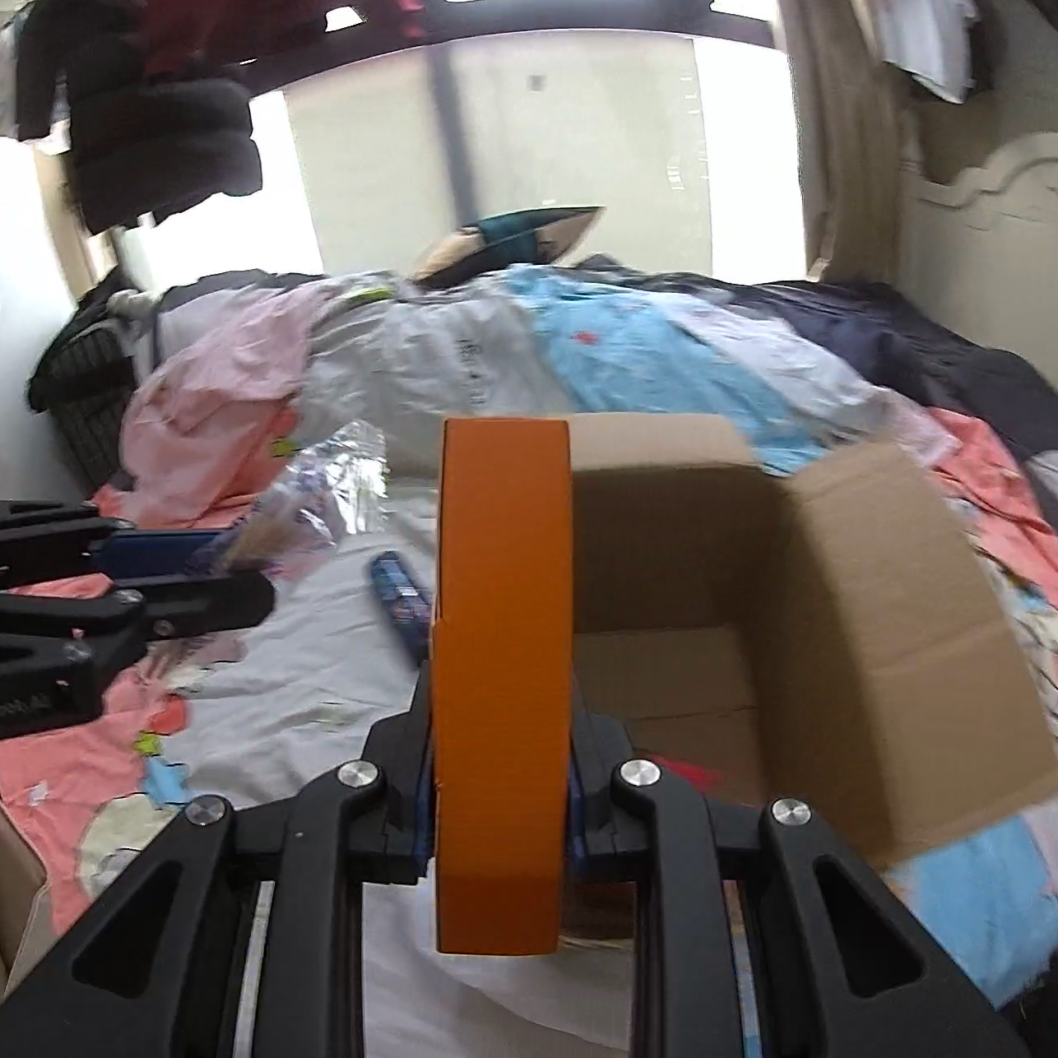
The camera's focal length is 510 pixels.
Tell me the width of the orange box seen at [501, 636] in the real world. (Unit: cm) 2.2 centimeters wide.
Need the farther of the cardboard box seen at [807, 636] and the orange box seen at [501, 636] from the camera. My answer is the cardboard box.
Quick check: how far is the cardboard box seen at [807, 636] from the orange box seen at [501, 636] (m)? approx 0.247 meters
